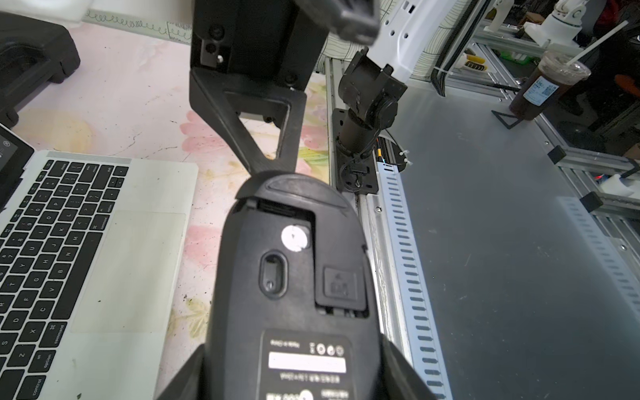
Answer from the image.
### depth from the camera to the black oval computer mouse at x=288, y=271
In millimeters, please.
84 mm.

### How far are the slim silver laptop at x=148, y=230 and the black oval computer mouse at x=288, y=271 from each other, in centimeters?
Around 30.6 cm, point to point.

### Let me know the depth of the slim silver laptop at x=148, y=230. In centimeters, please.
Around 31.2 cm.

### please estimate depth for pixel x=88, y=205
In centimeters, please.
Pixel x=88, y=205 sits about 30.9 cm away.

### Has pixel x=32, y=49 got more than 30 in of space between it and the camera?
no

